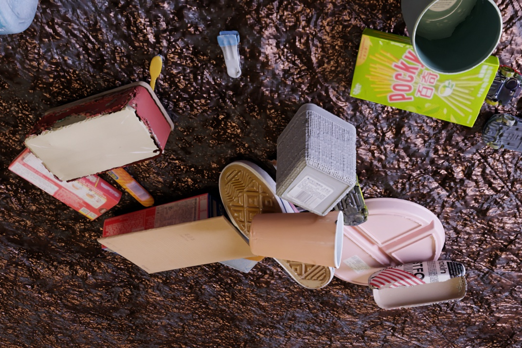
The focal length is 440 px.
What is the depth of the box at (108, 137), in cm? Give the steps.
Opposite edges: (34, 154), (166, 111)
True size ≈ 18.2 cm
Size in the image = √((166 − 34)² + (154 − 111)²) = 139 px
Distance = focal length × true size / size in the image = 440 × 18.2 / 139 = 57.6 cm
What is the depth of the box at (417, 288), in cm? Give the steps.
Opposite edges: (369, 285), (465, 273)
True size ≈ 16.8 cm
Size in the image = √((465 − 369)² + (285 − 273)²) = 97 px
Distance = focal length × true size / size in the image = 440 × 16.8 / 97 = 76.2 cm
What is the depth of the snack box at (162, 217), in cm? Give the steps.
Opposite edges: (103, 229), (221, 202)
True size ≈ 20.0 cm
Size in the image = √((221 − 103)² + (229 − 202)²) = 121 px
Distance = focal length × true size / size in the image = 440 × 20.0 / 121 = 72.7 cm
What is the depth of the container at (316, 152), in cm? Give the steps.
Opposite edges: (316, 105), (316, 214)
True size ≈ 14.6 cm
Size in the image = 214 − 105 = 109 px
Distance = focal length × true size / size in the image = 440 × 14.6 / 109 = 58.9 cm
